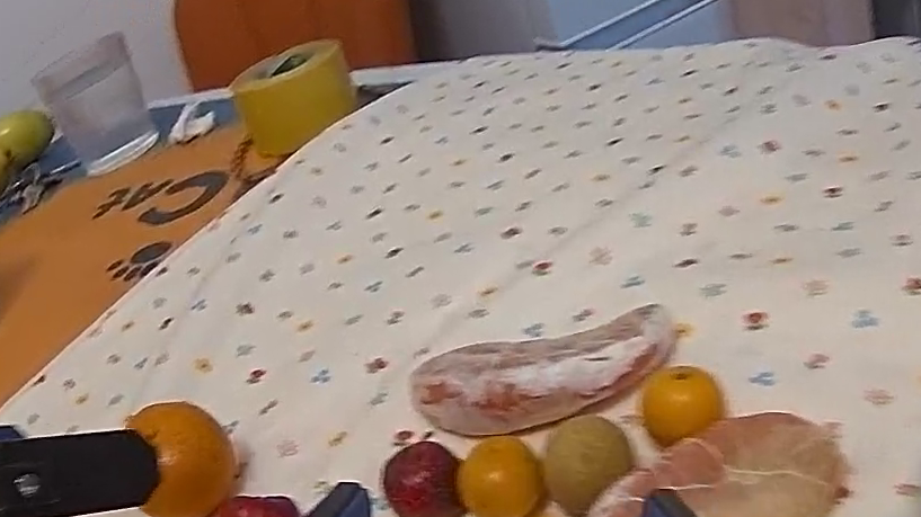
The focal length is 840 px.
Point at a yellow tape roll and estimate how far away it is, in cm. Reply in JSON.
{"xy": [300, 89], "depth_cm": 51.1}
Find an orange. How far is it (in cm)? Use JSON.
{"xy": [194, 451], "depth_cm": 25.7}
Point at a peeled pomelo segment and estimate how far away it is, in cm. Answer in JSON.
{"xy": [763, 475], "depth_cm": 20.4}
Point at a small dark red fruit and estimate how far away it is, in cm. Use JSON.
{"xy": [419, 475], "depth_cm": 23.7}
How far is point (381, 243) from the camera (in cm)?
38.8
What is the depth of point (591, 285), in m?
0.316
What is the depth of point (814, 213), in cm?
31.6
